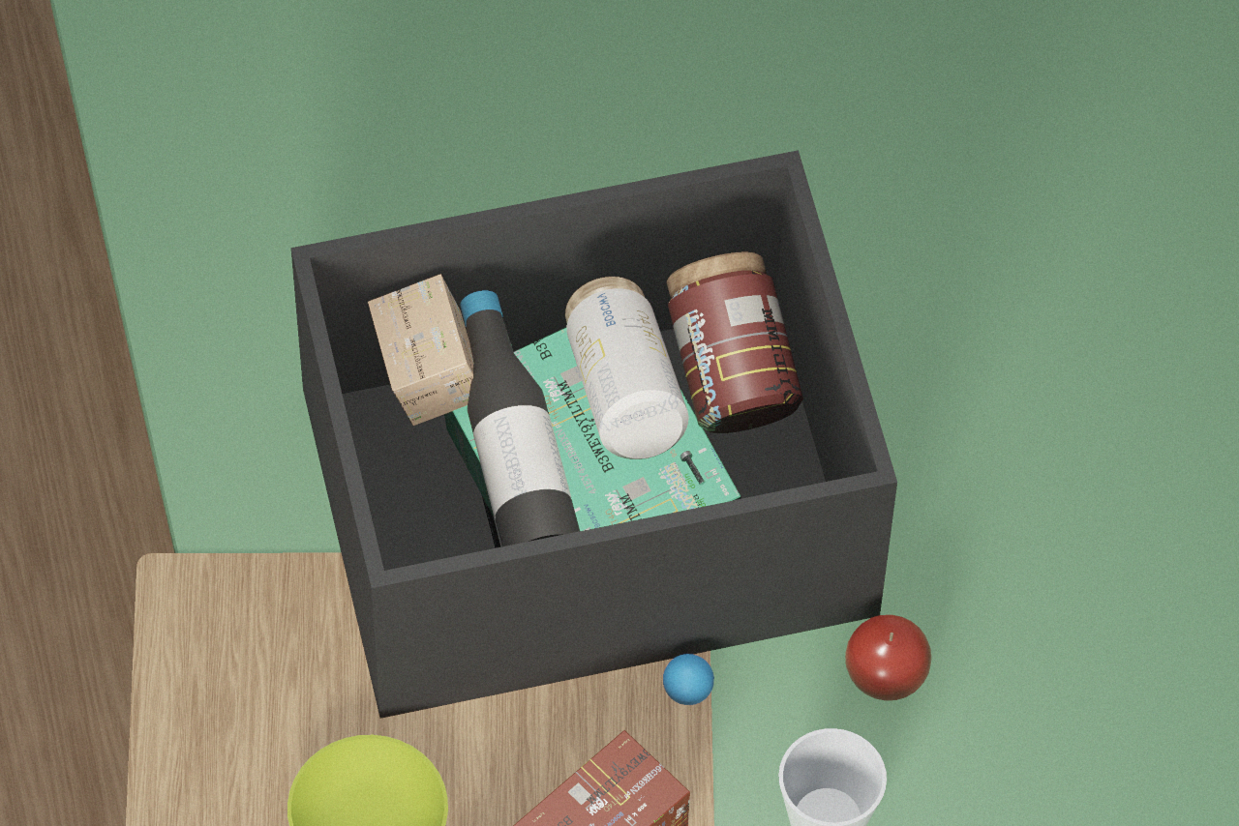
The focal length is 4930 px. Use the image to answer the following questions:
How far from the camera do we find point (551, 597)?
12.157ft

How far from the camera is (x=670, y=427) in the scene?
370.5 centimetres

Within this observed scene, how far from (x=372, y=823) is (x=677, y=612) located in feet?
0.929

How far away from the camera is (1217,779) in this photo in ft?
12.477

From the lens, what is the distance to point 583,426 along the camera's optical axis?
379.9 cm

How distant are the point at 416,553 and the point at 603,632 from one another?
0.191m

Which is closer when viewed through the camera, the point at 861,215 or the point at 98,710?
the point at 861,215

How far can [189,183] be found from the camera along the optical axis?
4055 millimetres

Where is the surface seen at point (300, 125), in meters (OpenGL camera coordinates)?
(-0.264, 0.238, -4.084)

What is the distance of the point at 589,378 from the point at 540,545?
153 mm

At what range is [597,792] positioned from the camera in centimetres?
371.4

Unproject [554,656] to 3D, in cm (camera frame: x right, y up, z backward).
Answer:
(-5.0, -18.7, -379.3)

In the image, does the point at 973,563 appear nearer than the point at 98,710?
Yes

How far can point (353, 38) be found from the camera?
412.7 centimetres

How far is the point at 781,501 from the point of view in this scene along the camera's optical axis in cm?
366.5

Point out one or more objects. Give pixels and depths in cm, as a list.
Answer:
- jar (733,343): 376.0 cm
- bolt (692,466): 377.4 cm

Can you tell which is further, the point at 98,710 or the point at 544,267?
the point at 98,710

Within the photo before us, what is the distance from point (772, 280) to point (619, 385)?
0.994 feet
